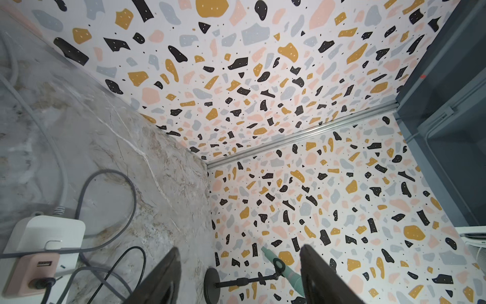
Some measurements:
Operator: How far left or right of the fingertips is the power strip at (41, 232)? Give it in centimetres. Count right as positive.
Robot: -28.7
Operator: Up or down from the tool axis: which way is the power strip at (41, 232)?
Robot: down
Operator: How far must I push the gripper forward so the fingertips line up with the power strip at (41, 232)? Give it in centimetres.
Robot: 11.2
